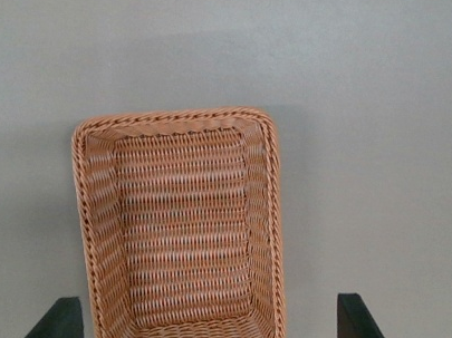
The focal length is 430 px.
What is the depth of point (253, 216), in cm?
57.0
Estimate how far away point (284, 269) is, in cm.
60.3
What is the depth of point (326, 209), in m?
0.593
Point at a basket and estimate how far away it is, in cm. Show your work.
Pixel: (102, 245)
Edge pixels: (84, 247), (280, 234)
Size in the image = sqrt((280 - 84)^2 + (247 - 234)^2) = 196 px
Real size: about 24.2 cm
Depth = focal length * real size / size in the image = 430 * 24.2 / 196 = 53.1 cm
